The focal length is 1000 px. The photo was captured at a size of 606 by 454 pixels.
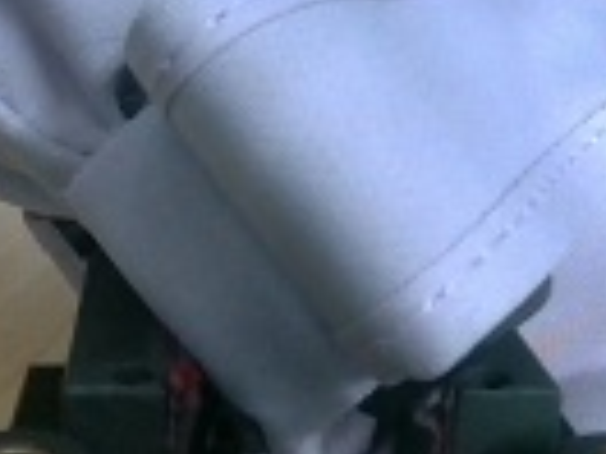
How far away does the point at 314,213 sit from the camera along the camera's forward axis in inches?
2.95

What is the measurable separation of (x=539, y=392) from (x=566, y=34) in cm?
3.1

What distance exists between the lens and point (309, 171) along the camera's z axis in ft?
0.24

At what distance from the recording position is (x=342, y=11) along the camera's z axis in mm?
80

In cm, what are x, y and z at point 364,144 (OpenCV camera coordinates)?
(0.4, -0.6, 7.6)

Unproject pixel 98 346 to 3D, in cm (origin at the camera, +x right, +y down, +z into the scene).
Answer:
(-1.7, 1.0, 8.2)

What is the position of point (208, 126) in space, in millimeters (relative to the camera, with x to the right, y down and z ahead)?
(-7, -8, 77)

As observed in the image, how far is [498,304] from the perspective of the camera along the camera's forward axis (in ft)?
0.25

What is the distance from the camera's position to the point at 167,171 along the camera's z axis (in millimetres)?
82

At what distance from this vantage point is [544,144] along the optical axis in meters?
0.08

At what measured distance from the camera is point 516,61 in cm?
8.5

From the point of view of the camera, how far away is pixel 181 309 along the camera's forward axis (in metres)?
0.08

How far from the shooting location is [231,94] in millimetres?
75
